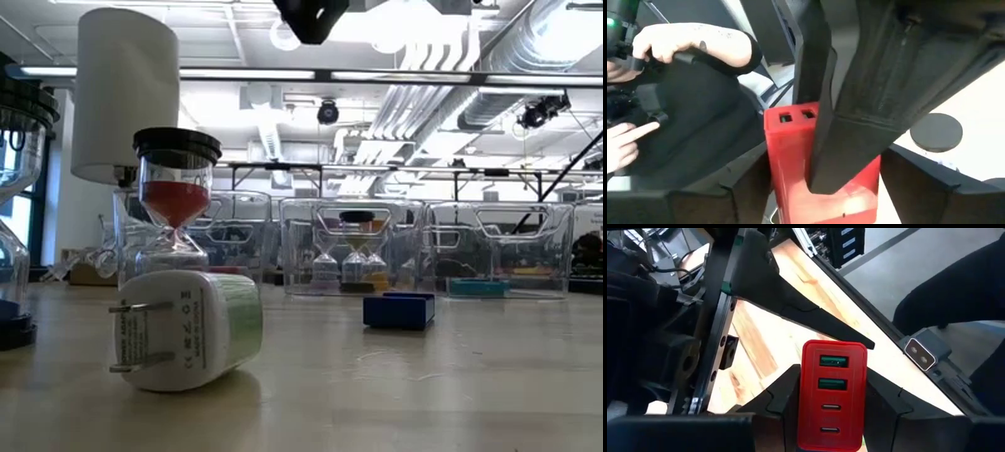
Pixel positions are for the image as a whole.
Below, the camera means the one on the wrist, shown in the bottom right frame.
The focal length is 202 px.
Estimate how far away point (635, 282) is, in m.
0.083
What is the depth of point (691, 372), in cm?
10.3
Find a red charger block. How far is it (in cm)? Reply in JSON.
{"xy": [834, 391], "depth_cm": 8.4}
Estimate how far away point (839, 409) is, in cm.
8.4
